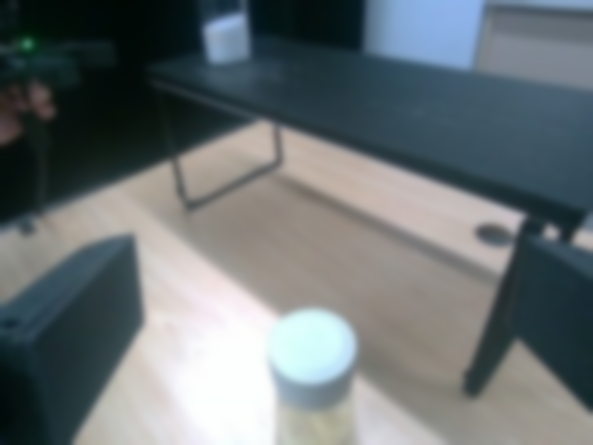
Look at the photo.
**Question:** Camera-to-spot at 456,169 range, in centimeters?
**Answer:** 32.1 cm

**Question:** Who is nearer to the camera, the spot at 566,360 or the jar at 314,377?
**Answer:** the spot at 566,360

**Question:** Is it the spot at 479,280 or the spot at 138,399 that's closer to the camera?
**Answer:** the spot at 138,399

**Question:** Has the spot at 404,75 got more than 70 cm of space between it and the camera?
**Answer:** nope

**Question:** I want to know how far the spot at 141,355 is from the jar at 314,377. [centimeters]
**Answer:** 30.4 cm

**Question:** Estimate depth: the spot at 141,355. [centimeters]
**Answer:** 50.1 cm

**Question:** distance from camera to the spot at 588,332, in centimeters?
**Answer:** 7.5 cm

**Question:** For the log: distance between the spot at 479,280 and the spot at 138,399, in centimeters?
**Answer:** 46.9 cm

